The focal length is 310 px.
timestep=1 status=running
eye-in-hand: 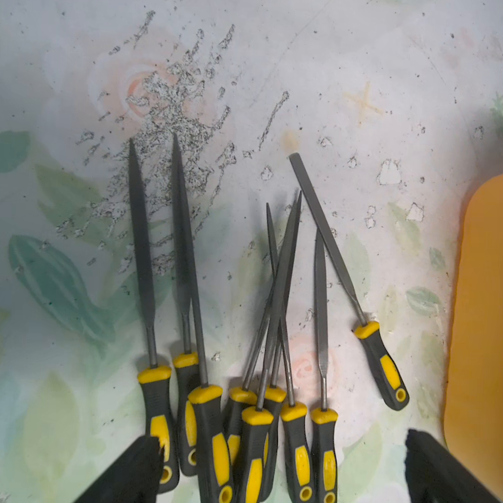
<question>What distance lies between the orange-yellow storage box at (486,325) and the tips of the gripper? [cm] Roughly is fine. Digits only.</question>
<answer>18</answer>
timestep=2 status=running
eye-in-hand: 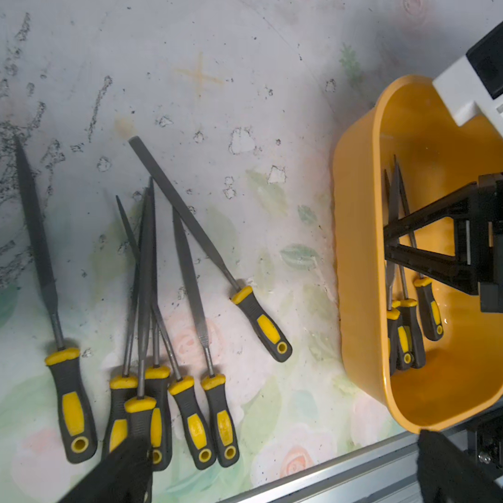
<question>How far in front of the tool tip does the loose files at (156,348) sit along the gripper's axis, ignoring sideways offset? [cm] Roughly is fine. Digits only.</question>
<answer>9</answer>
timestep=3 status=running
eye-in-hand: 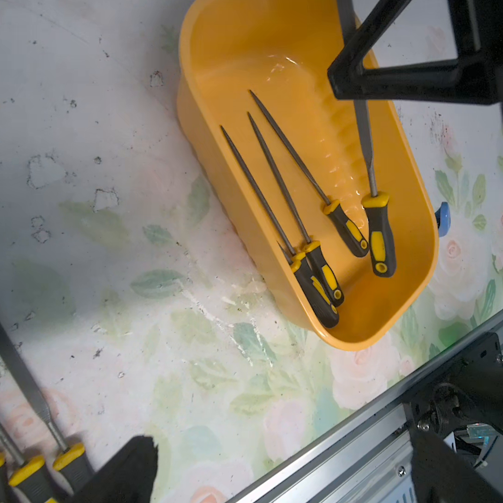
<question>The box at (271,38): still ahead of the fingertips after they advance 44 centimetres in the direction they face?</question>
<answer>no</answer>
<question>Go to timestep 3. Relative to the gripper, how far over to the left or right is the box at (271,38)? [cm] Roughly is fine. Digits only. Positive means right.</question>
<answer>-1</answer>
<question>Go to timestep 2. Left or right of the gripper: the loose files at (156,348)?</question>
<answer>left</answer>
